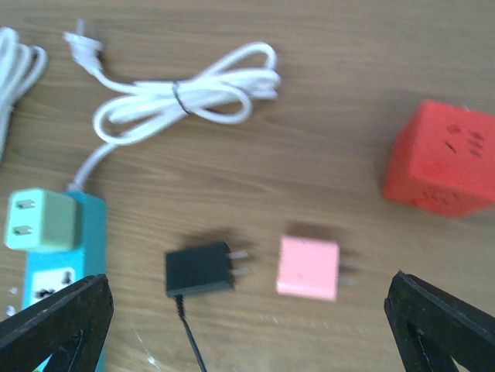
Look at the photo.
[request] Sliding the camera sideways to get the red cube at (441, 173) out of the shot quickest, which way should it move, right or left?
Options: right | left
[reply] left
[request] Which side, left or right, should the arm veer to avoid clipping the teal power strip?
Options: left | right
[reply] right
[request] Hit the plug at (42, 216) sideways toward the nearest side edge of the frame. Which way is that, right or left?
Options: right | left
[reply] left
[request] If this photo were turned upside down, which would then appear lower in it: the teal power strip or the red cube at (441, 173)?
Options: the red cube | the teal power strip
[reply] the red cube
